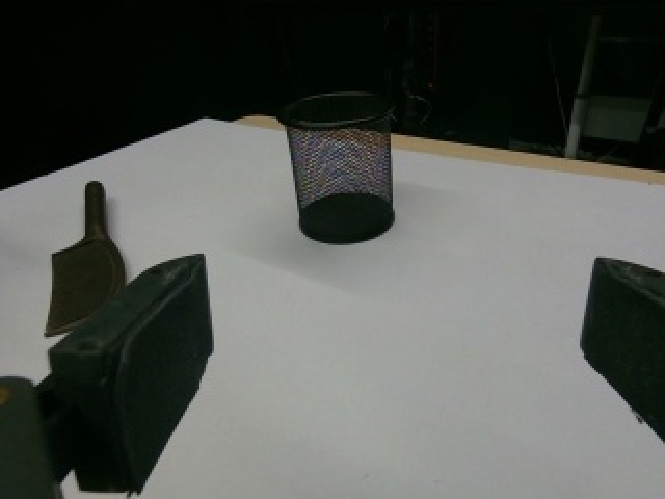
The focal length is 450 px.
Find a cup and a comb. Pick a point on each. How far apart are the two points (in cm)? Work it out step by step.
Cup: at (341, 169), depth ≈ 32.8 cm
Comb: at (84, 273), depth ≈ 34.2 cm
Offset across the image ≈ 21.1 cm
Depth offset = 34.2 - 32.8 = 1.4 cm
Total distance = √(offset across the image² + depth offset²) = √(21.1² + 1.4²) = 21.1 cm
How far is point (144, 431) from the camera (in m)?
0.07
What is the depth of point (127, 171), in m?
0.53
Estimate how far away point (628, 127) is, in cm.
148.7
